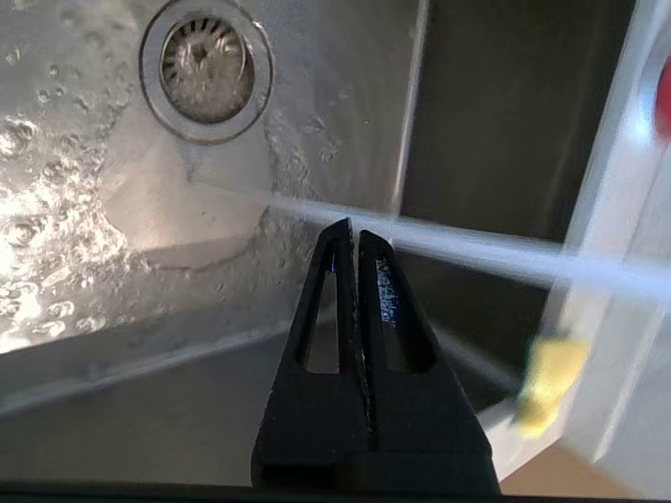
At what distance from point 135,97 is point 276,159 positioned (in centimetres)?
14.5

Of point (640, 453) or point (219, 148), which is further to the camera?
point (640, 453)

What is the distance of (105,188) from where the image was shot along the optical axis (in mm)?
348

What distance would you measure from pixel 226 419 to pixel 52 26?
12.78 inches

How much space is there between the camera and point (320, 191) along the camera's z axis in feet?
1.627

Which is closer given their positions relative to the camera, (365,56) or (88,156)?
(88,156)

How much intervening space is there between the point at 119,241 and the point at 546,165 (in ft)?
1.272

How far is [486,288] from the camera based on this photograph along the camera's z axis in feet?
1.616

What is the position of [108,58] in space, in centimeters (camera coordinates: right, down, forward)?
(-16.6, -14.2, 32.3)

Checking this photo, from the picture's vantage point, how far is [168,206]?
1.272 feet

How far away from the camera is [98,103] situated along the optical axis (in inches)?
12.86

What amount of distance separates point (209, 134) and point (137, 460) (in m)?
0.271

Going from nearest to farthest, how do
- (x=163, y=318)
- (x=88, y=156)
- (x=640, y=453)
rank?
(x=88, y=156)
(x=163, y=318)
(x=640, y=453)

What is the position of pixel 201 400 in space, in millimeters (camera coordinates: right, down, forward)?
(-121, 134, 400)

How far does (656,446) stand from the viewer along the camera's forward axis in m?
0.508

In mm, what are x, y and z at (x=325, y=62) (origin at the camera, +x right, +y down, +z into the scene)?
(-11, -186, 451)

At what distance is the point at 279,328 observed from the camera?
51.4 cm

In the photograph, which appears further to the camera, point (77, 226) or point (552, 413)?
point (552, 413)

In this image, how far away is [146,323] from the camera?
406 mm

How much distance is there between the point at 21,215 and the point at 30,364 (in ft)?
0.404

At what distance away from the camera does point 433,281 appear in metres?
0.542

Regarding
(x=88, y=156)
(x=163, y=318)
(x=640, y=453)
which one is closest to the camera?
(x=88, y=156)

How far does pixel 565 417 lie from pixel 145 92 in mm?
565
